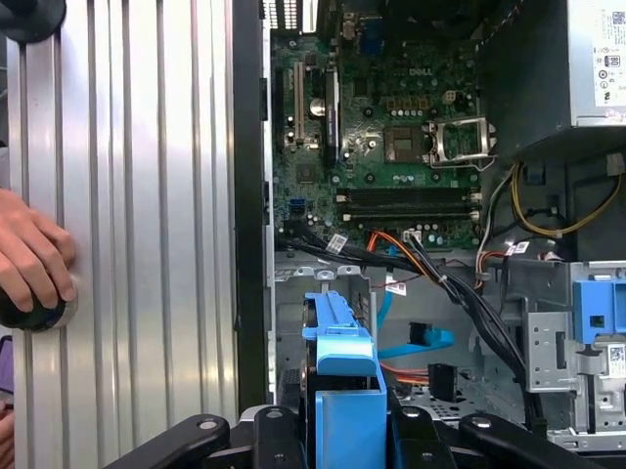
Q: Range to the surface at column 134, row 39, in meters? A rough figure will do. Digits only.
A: 0.45
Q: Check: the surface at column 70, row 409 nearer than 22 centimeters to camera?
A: nope
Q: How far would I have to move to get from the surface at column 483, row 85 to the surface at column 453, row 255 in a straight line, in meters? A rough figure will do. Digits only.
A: 0.20
